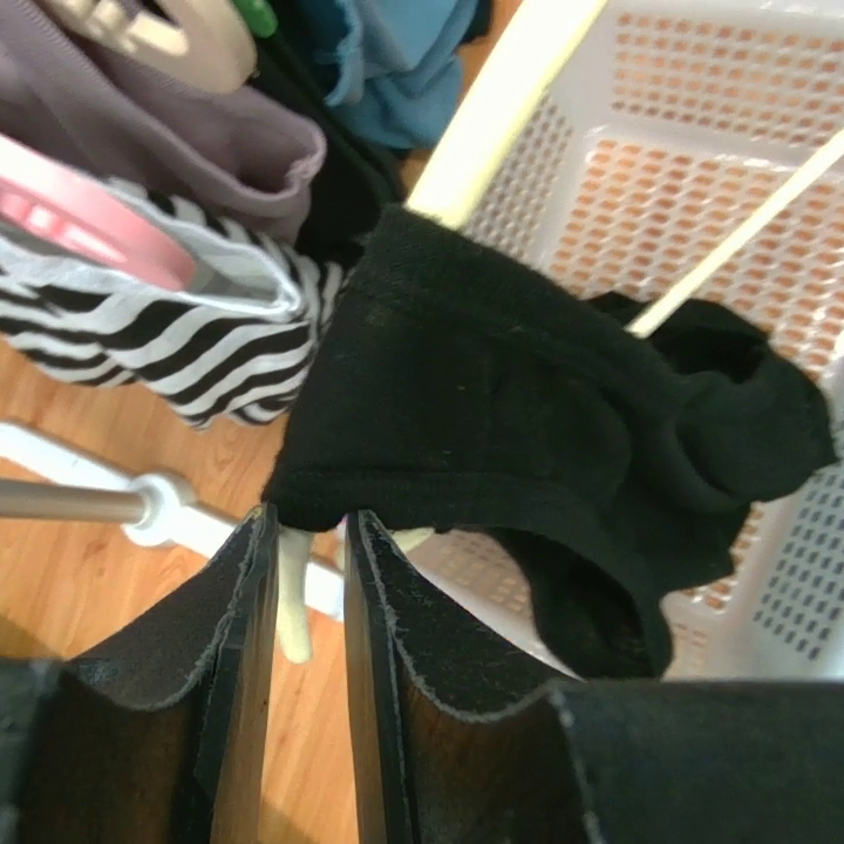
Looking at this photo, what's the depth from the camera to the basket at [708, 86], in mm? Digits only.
428
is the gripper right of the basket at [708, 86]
No
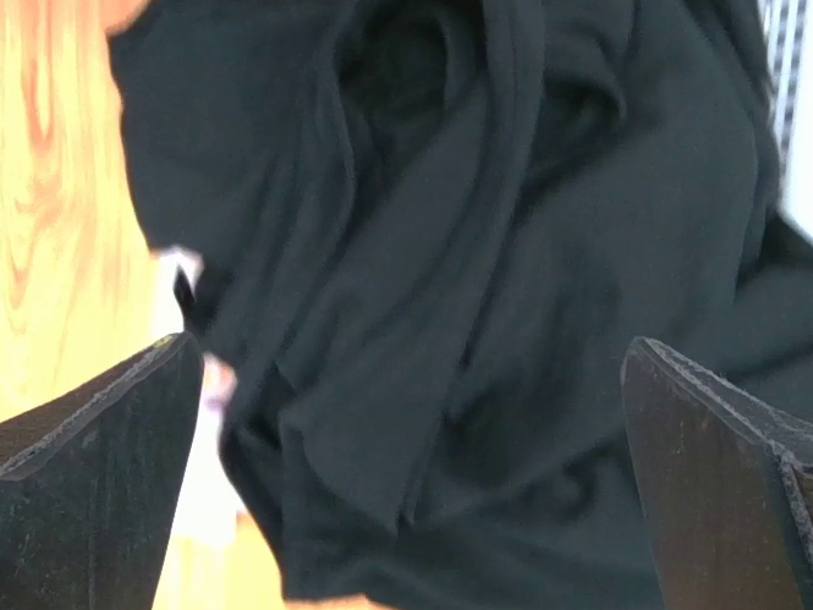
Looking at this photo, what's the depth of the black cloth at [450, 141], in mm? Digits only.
269
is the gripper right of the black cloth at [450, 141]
No
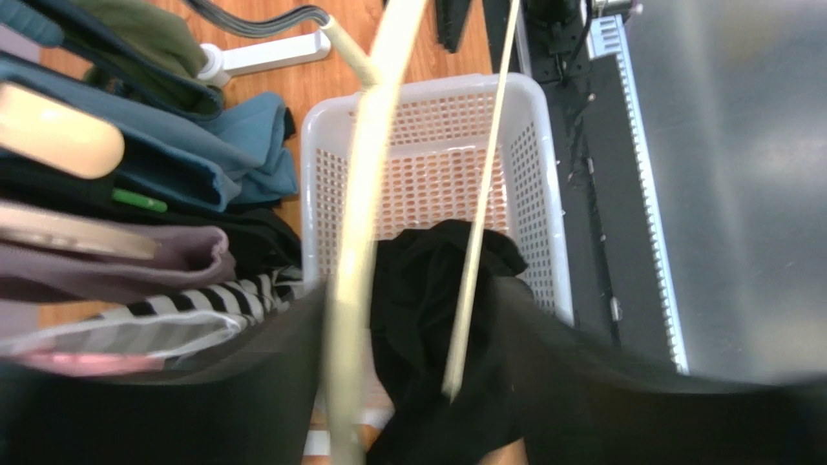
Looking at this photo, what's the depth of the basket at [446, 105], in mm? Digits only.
471
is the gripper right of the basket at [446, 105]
No
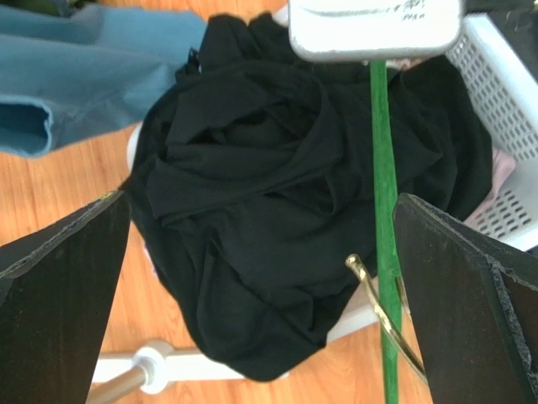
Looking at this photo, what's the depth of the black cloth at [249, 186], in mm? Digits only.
380
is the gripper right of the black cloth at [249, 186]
Yes
